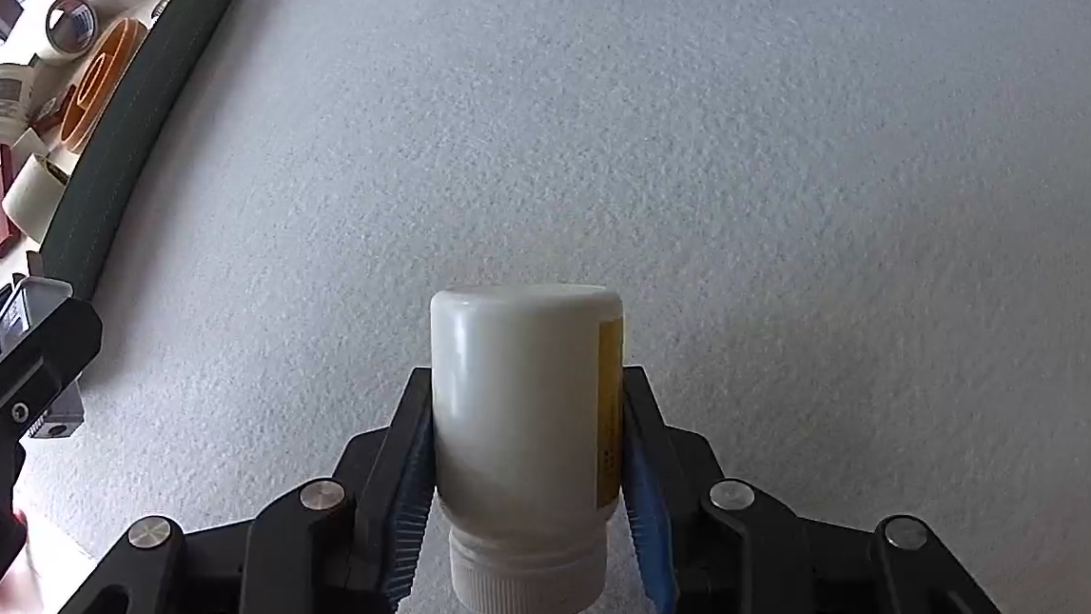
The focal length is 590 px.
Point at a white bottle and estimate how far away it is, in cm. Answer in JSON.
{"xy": [524, 362], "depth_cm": 8.9}
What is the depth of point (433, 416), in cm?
10.1
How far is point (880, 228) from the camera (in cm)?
14.0
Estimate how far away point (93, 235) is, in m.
0.217
